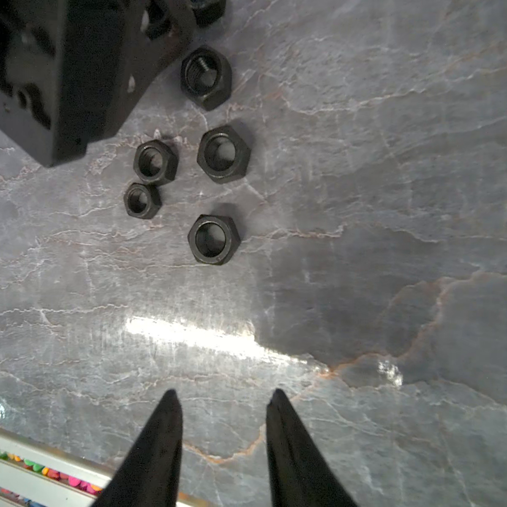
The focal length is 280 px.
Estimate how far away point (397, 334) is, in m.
0.133
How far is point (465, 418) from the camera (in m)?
0.127
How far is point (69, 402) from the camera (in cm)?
19.0
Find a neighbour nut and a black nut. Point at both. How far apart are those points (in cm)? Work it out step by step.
Neighbour nut: pixel (156, 159), depth ≈ 16.0 cm
Black nut: pixel (223, 162), depth ≈ 14.9 cm
Offset across the image ≈ 3.8 cm
Depth offset = 16.0 − 14.9 = 1.1 cm
Distance = √(offset across the image² + depth offset²) = √(3.8² + 1.1²) = 4.0 cm
